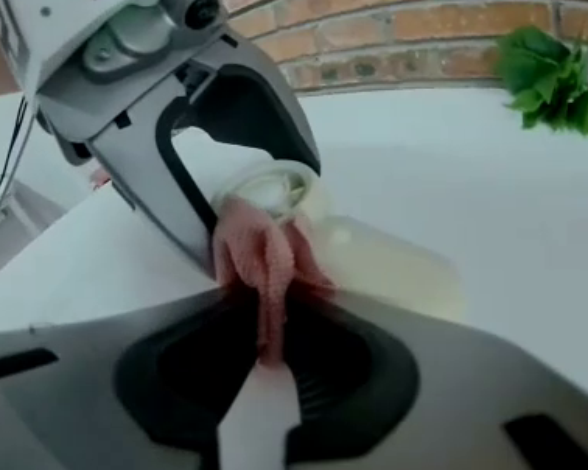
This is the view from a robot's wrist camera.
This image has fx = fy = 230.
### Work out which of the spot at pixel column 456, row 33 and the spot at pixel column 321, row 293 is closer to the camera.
spot at pixel column 321, row 293

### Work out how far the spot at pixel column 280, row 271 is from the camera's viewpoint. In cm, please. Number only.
10.8

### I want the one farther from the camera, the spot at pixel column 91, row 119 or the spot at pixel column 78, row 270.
spot at pixel column 78, row 270

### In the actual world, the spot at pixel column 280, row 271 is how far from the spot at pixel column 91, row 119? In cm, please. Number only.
10.1

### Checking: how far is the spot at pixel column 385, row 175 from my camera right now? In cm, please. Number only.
18.5

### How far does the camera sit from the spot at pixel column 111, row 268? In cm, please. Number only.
18.0

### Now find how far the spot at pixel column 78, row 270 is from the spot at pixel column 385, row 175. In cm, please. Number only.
30.1

